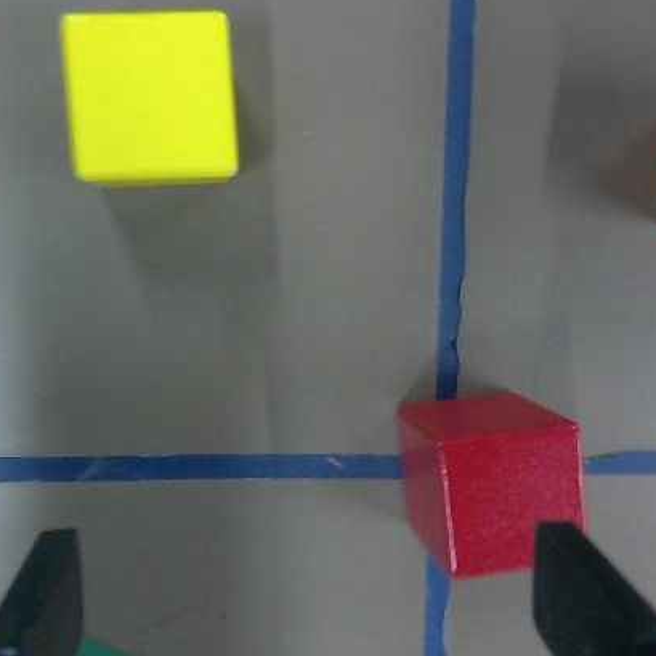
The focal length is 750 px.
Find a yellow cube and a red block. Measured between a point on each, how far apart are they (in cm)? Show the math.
Yellow cube: at (148, 76), depth ≈ 23.2 cm
Red block: at (493, 469), depth ≈ 25.0 cm
Difference in the image plane ≈ 16.9 cm
Depth difference = 25.0 - 23.2 = 1.8 cm
Straight-line distance = √(difference in the image plane² + depth difference²) = √(16.9² + 1.8²) = 17.0 cm
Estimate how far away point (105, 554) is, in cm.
29.4
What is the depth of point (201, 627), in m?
0.301
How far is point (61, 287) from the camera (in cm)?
27.7
